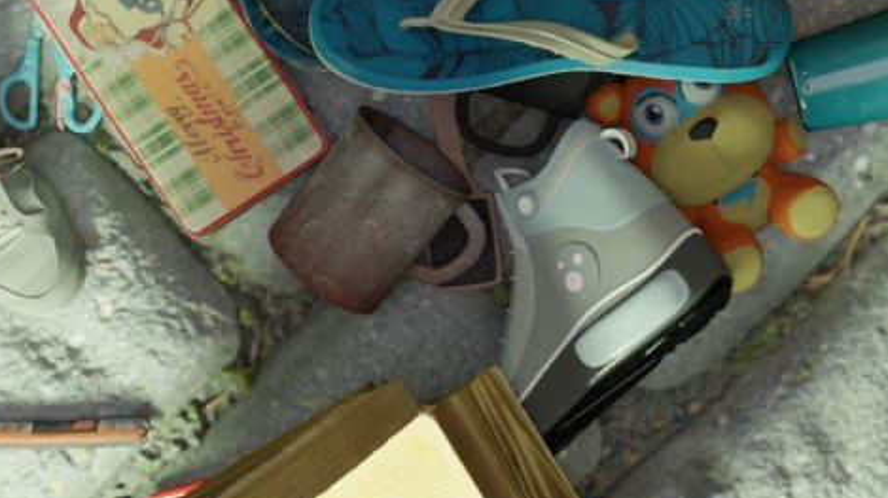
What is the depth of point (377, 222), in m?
1.069
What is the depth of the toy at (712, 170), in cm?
110.2
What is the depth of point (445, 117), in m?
1.141
